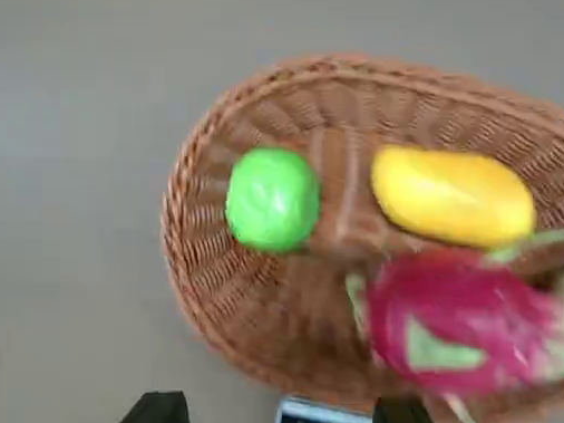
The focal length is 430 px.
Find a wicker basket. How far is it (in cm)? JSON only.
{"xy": [273, 314], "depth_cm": 36.3}
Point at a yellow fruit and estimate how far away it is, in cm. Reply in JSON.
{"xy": [455, 196], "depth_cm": 29.3}
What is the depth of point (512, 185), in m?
0.296
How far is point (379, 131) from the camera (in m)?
0.337
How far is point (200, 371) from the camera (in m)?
0.388
